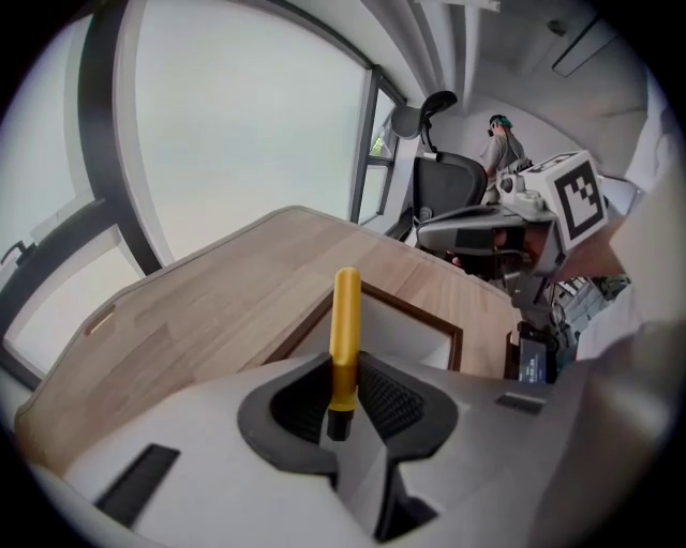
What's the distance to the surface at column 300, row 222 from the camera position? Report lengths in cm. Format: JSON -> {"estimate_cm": 47}
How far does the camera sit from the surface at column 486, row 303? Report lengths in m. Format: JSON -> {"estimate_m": 0.29}
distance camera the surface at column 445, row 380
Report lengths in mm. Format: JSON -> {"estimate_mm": 60}
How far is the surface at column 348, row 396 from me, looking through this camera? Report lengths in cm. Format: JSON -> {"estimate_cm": 10}
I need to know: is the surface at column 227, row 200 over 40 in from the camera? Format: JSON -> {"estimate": false}
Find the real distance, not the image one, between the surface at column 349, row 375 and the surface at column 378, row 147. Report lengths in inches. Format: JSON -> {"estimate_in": 94}
